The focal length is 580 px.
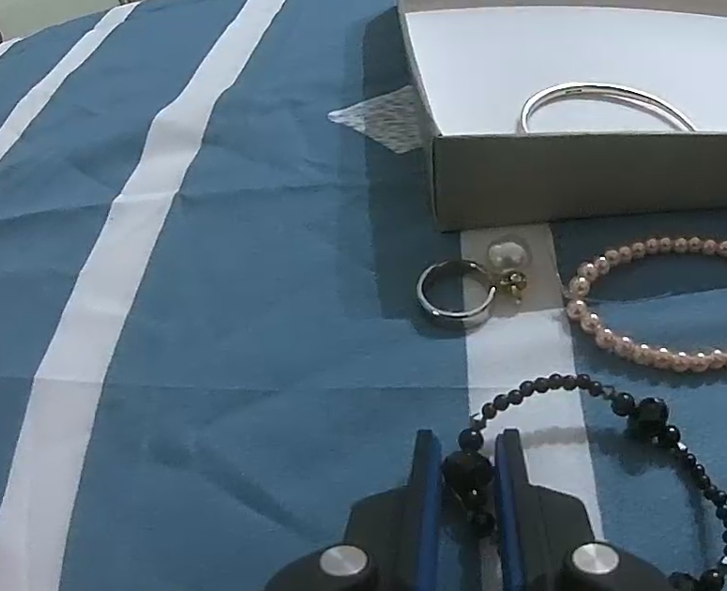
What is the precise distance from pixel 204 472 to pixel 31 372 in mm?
75

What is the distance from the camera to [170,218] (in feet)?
0.65

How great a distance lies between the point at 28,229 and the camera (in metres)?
0.21

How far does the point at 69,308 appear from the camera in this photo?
0.578ft

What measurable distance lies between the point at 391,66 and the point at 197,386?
0.17 metres

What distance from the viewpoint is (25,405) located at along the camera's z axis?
153 mm

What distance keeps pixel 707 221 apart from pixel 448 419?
4.34 inches

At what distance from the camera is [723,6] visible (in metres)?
0.28

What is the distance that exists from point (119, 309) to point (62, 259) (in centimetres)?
4.4

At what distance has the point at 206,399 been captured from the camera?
0.483 feet

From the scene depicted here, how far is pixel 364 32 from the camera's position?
11.15 inches

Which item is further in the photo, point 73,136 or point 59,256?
point 73,136

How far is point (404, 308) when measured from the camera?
0.519 feet

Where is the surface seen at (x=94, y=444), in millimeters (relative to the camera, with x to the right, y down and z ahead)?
(-75, 39, 142)

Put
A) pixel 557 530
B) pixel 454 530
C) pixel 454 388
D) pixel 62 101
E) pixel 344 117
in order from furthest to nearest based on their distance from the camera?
1. pixel 62 101
2. pixel 344 117
3. pixel 454 388
4. pixel 454 530
5. pixel 557 530

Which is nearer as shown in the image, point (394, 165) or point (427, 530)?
point (427, 530)

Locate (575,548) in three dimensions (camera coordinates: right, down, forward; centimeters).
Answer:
(2.9, 3.6, 7.2)

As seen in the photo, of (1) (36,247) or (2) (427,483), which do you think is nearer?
(2) (427,483)

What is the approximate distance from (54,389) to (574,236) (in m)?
0.17

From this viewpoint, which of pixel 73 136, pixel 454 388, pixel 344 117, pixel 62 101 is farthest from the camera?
pixel 62 101

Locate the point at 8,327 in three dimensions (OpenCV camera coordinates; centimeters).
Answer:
(-12.6, 1.0, 17.5)

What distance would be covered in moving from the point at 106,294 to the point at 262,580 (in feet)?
0.35

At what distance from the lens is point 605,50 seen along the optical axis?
0.25 metres
